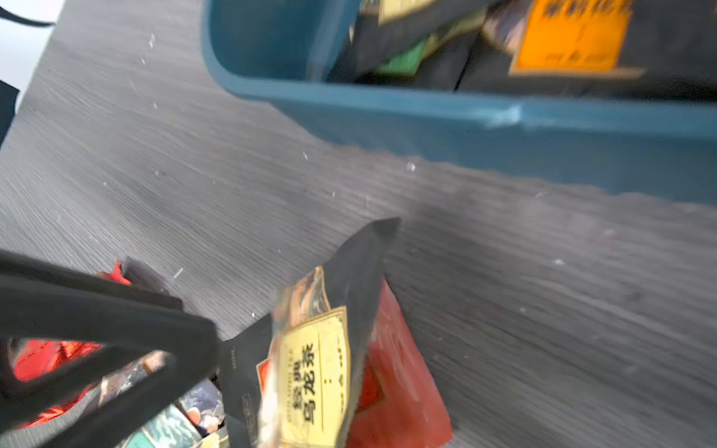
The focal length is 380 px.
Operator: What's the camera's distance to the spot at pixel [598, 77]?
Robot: 119mm
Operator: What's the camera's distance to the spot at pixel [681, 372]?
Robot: 110mm
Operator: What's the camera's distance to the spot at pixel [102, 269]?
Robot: 270mm
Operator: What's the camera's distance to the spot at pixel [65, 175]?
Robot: 341mm
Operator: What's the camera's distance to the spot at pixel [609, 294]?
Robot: 123mm
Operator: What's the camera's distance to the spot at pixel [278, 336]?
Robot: 131mm
